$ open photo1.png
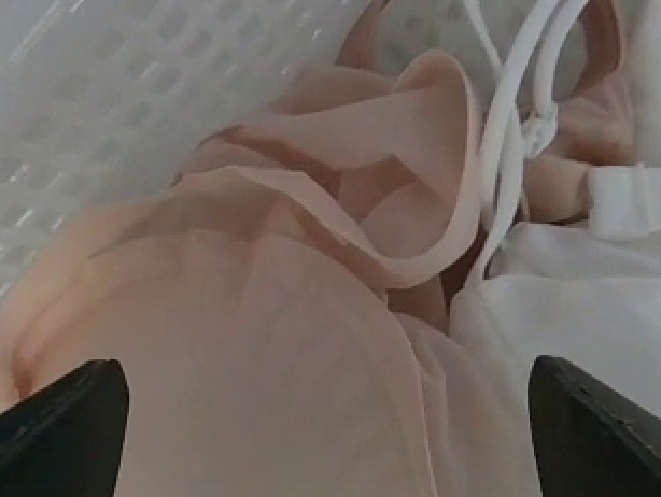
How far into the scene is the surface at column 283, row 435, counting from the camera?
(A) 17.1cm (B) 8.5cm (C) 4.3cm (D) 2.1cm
(A) 17.1cm
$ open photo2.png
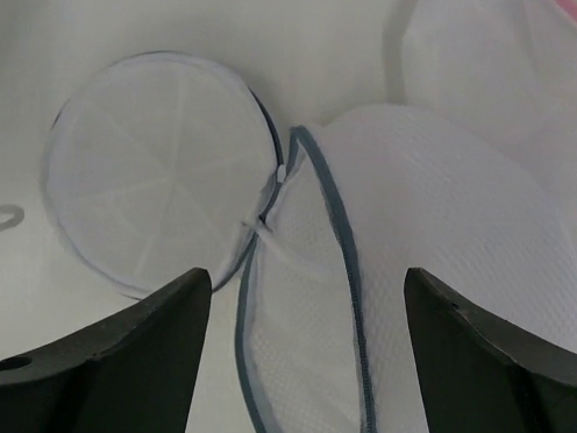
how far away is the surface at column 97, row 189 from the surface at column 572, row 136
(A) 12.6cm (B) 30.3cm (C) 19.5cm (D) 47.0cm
(B) 30.3cm
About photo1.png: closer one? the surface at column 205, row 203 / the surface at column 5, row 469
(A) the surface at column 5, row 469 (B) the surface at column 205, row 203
(A) the surface at column 5, row 469
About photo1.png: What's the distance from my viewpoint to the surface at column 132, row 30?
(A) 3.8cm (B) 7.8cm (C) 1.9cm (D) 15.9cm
(D) 15.9cm
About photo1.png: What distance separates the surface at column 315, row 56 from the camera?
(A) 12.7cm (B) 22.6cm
(B) 22.6cm
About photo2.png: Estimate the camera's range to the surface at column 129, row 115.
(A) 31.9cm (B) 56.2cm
(A) 31.9cm
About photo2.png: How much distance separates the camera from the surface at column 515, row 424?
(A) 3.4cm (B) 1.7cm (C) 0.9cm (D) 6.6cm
(D) 6.6cm
